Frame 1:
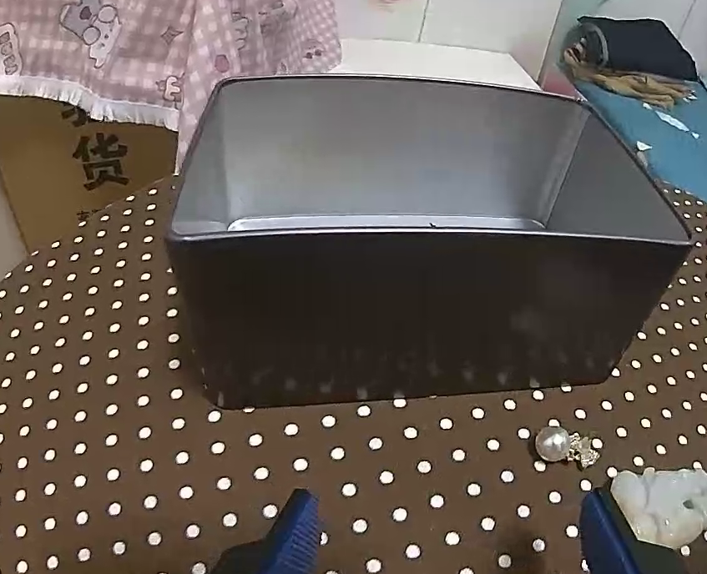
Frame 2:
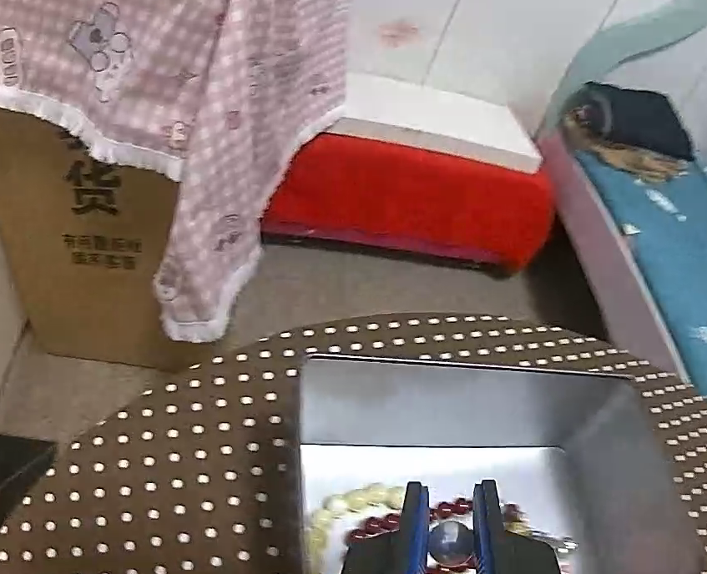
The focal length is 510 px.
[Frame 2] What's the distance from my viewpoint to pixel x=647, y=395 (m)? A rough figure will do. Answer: 0.28 metres
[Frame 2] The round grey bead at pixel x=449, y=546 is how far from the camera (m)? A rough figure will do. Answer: 0.12 metres
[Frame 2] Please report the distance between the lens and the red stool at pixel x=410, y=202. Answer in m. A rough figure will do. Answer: 1.24 metres
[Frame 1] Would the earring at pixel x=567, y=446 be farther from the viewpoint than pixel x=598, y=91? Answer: nope
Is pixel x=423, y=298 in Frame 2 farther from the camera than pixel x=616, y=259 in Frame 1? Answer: yep
